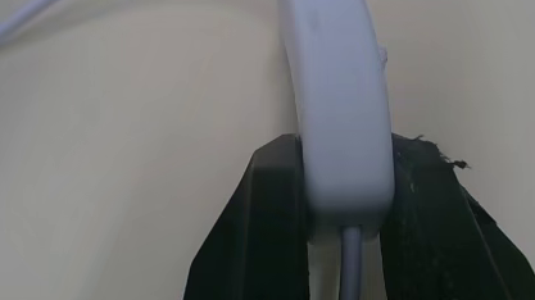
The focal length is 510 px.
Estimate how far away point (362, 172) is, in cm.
7.3
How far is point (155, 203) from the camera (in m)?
0.114
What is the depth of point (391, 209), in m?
0.076
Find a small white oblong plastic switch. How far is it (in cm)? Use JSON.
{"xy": [336, 66], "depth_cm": 8.0}
